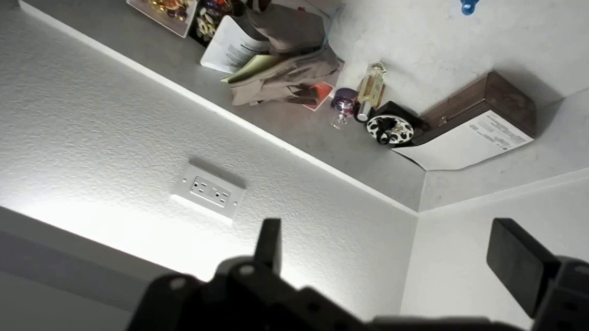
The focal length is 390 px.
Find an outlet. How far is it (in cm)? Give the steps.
Position in the image: (207, 190)
Endpoints: (193, 183), (228, 200)
Size in the image = √((228 - 193)² + (200 - 183)²) = 39 px
True size ≈ 6.8 cm
Depth = focal length · true size / size in the image = 390 · 6.8 / 39 = 68.0 cm
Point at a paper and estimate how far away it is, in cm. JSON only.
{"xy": [232, 49], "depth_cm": 65.1}
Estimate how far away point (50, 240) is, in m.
0.305
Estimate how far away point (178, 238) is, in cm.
64.8
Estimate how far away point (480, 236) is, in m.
0.712
